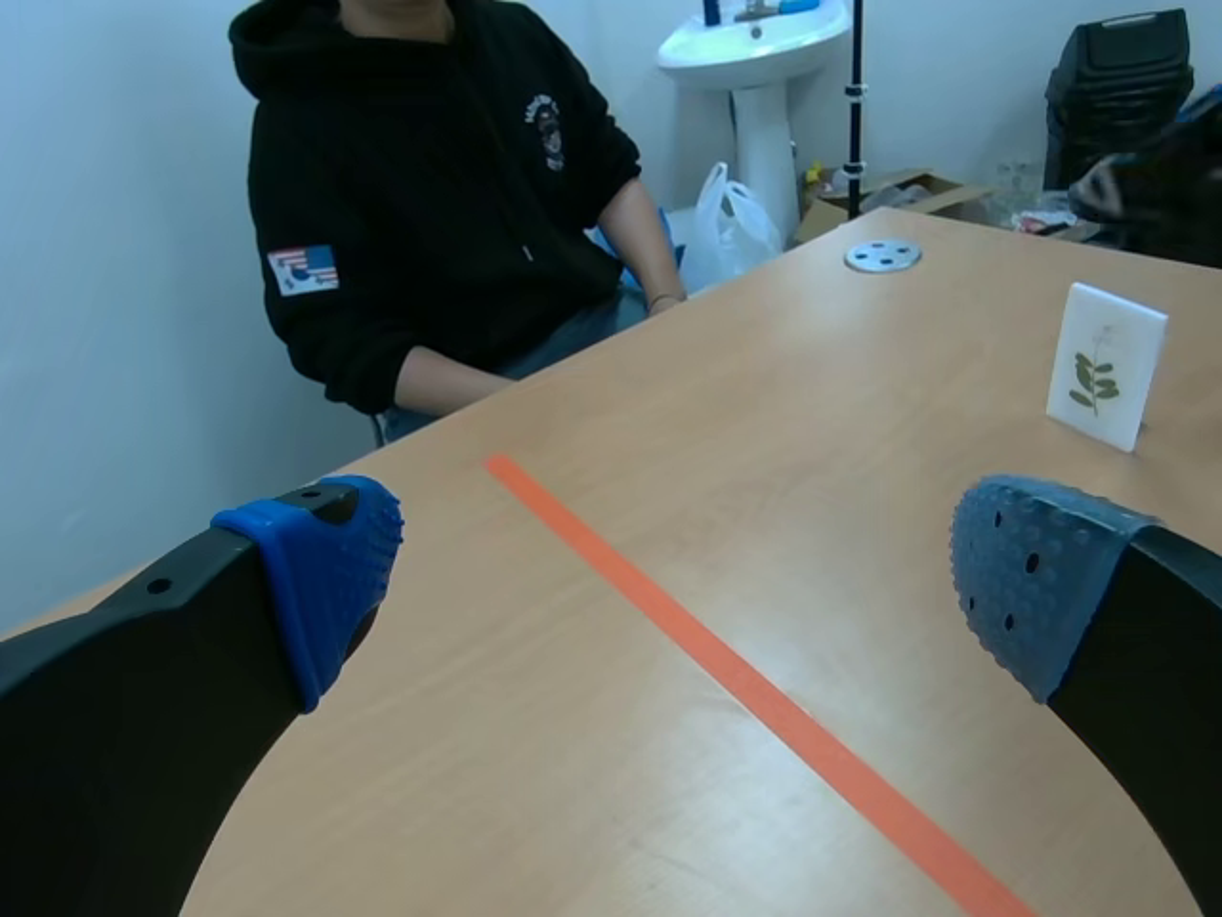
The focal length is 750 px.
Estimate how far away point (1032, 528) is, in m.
0.096
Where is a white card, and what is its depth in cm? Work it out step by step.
Pixel: (1110, 348)
Endpoints: (1084, 433), (1122, 298)
Apparent size = √((1122 − 1084)² + (433 − 298)²) = 140 px
Physical size ≈ 9.2 cm
Depth = focal length × physical size ÷ apparent size = 750 × 9.2 ÷ 140 = 49.3 cm
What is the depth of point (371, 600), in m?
0.108
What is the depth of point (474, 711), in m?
0.409
